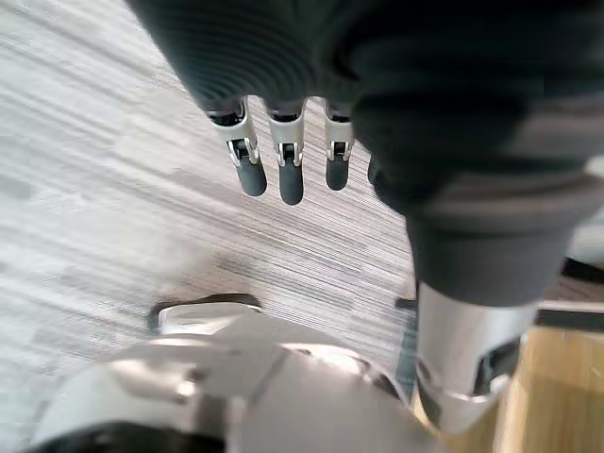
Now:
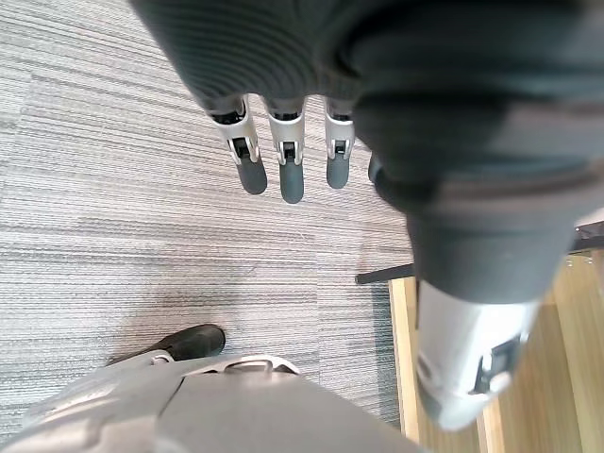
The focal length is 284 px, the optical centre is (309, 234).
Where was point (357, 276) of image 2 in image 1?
[397, 299]
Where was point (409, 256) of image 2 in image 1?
hidden
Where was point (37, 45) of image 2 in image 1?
hidden
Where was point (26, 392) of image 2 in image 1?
[85, 302]
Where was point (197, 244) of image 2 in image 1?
[260, 221]
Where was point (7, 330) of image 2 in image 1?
[87, 244]
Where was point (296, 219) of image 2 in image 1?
[354, 225]
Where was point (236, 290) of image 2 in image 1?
[281, 273]
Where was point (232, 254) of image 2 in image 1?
[287, 239]
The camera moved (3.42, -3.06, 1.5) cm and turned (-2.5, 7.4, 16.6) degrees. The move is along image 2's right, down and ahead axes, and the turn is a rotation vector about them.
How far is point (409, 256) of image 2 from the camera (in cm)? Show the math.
Same point in image 1: hidden, so can't triangulate
Depth: about 75.1 cm
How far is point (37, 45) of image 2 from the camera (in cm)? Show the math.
Same point in image 1: hidden, so can't triangulate
Depth: about 50.2 cm
